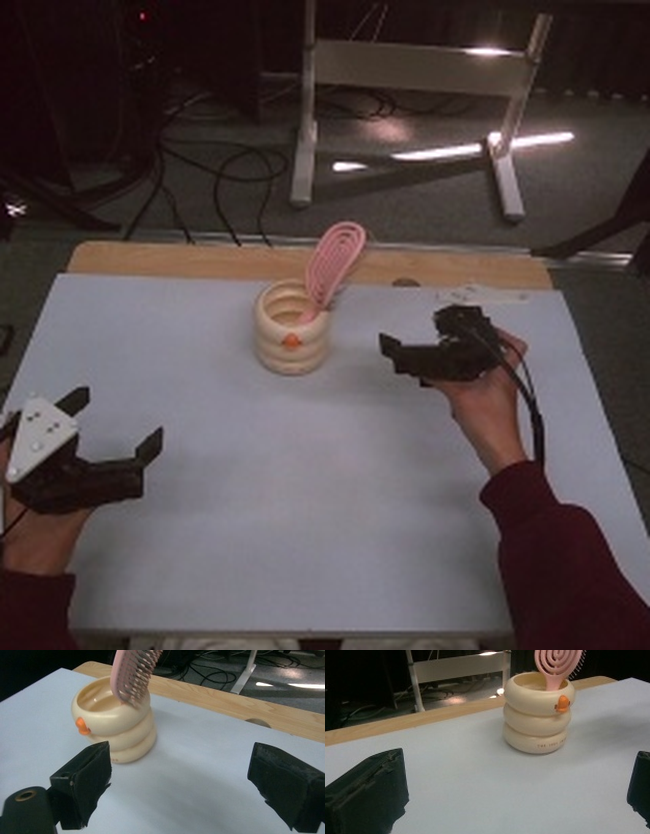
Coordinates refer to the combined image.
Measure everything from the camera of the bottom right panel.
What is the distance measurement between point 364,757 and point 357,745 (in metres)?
0.04

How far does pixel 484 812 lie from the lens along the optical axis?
0.25 metres

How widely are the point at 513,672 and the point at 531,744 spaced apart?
223.1 centimetres

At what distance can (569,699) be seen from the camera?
292mm

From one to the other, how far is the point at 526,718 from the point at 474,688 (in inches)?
77.86

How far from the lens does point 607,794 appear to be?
0.27 m

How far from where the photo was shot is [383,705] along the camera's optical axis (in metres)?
1.70

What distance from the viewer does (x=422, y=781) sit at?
0.30 meters

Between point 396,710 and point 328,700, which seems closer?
point 328,700

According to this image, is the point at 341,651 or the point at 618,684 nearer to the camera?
the point at 618,684

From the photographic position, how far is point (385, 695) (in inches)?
64.11

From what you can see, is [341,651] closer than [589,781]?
No

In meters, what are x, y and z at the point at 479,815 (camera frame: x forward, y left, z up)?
(0.250, 0.009, -0.081)

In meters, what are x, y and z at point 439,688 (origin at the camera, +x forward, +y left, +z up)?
(2.245, 0.464, 0.527)

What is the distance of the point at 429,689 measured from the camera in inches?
86.35

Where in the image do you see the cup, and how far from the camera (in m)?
[539, 713], 0.295 m

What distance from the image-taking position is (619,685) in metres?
0.56

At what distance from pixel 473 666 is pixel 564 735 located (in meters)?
1.58
